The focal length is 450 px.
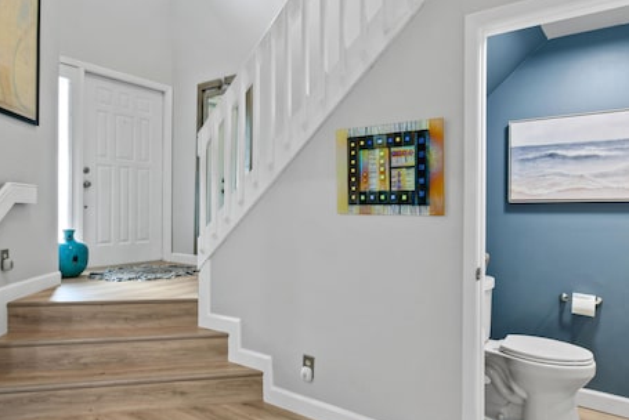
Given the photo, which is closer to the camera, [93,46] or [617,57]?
[617,57]

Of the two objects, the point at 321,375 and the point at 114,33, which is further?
the point at 114,33

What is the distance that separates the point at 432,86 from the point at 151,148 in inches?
139

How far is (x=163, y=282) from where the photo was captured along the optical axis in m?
3.59

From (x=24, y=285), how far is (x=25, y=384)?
0.81 meters

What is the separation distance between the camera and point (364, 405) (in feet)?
7.26

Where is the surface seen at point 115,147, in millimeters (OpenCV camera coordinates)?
(-1884, -595, 4454)

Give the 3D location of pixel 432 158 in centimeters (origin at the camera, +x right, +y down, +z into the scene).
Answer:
(53, -23, 199)

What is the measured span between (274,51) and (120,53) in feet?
7.97

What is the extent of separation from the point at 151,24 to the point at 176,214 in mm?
1929

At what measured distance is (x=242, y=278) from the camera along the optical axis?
2765 millimetres

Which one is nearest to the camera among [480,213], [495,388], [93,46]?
[480,213]

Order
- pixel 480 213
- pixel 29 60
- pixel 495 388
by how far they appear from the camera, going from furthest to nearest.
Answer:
pixel 29 60 > pixel 495 388 > pixel 480 213

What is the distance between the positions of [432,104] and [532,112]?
3.97ft

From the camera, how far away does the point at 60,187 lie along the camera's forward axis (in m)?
4.08

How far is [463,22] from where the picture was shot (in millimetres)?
1921

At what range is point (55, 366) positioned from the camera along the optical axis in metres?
2.66

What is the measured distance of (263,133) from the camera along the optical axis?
3.56 metres

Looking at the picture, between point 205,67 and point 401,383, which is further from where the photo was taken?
point 205,67

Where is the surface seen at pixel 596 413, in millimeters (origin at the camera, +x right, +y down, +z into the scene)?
(1647, 1190, 2458)

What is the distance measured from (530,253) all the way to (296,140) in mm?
1689

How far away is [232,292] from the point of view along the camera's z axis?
9.22 ft

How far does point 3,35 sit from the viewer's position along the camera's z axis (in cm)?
280
